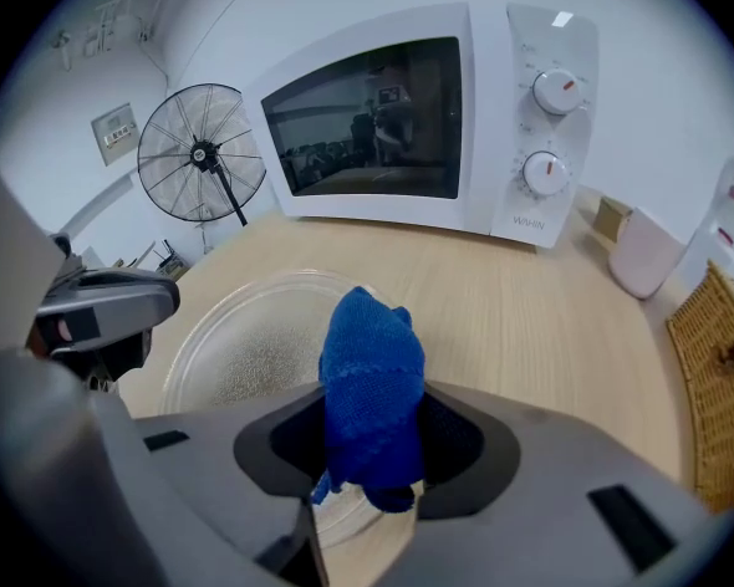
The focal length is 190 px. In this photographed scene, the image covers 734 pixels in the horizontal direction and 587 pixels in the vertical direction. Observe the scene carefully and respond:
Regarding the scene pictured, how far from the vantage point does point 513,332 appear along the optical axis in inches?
5.03

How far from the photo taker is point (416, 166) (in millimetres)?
184

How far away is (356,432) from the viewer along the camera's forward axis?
0.066 metres

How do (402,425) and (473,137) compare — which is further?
(473,137)

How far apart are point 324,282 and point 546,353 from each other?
0.220 metres

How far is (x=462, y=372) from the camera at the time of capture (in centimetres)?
11.7

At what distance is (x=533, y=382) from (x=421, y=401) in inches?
3.74

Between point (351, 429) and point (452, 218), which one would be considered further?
point (452, 218)

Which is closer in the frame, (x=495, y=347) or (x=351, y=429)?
(x=351, y=429)

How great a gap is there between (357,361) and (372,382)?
11 mm

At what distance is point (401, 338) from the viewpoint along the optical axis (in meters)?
0.088

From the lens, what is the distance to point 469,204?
182mm

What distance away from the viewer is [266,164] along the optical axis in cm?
27.2

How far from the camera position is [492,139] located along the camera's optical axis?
11.5 cm

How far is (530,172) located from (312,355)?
0.828 ft

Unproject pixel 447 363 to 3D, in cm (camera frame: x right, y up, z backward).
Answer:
(5.7, -5.1, -12.4)

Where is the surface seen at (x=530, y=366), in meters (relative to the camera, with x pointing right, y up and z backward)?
(0.120, -0.054, -0.106)

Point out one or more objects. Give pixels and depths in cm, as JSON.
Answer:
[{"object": "bunched blue cloth", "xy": [372, 371], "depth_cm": 7.7}]
